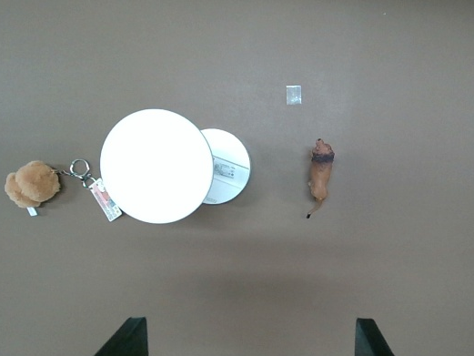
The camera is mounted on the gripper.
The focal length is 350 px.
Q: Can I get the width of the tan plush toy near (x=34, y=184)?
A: Around 0.077 meters, I'd say.
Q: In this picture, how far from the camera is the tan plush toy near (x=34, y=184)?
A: Its depth is about 0.542 meters.
